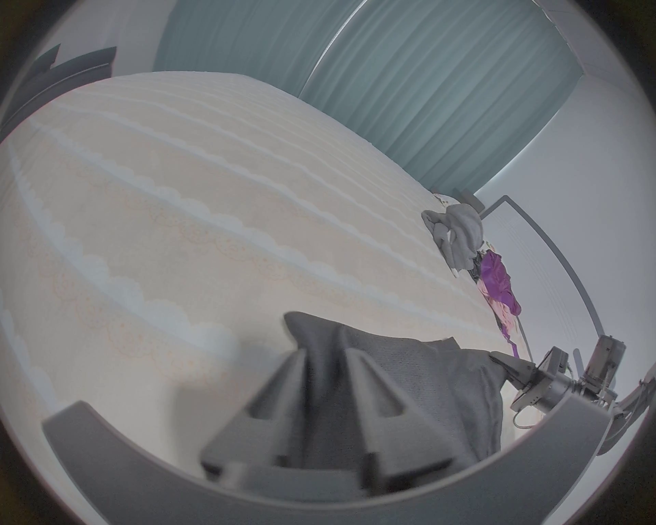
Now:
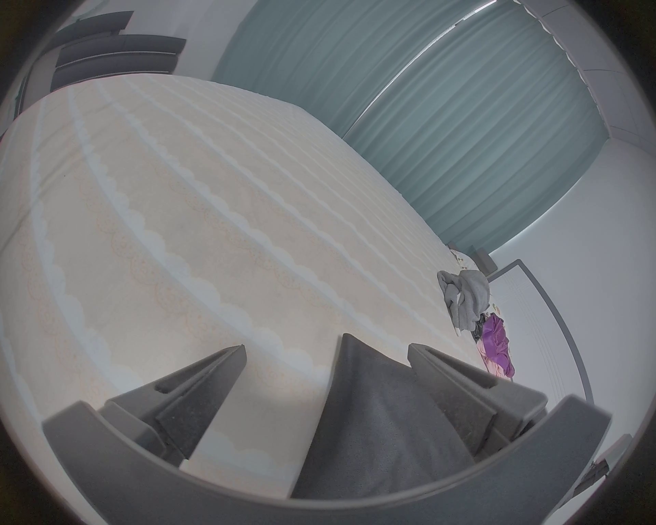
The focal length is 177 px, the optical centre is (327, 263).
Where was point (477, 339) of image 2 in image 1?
[476, 279]
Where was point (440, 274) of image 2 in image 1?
[424, 213]
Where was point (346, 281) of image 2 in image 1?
[293, 225]
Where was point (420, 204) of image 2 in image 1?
[394, 153]
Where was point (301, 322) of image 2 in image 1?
[219, 285]
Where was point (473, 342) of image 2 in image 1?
[472, 282]
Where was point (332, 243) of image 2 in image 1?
[271, 186]
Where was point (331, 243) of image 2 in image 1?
[270, 185]
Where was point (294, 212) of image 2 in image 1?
[217, 161]
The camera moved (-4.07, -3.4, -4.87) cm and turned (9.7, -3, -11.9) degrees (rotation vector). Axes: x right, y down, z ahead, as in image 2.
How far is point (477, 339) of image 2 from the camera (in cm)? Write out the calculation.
Same point in image 1: (476, 279)
Lens distortion: too large to triangulate
Depth by eye ≈ 45.4 cm
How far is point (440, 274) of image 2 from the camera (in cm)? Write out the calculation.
Same point in image 1: (424, 213)
Lens distortion: too large to triangulate
Depth by eye ≈ 50.0 cm
